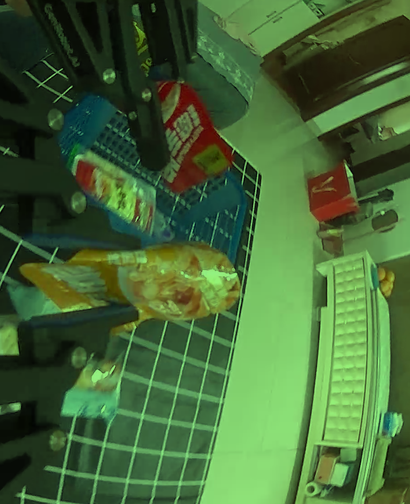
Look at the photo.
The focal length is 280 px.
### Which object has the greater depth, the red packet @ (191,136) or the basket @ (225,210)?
basket

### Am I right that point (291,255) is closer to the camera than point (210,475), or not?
no

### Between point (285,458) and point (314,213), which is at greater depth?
point (314,213)

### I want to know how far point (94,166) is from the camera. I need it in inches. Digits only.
12.6

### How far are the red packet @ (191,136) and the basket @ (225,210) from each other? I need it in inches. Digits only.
10.4

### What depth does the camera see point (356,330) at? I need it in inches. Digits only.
50.7

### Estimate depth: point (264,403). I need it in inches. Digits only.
41.9

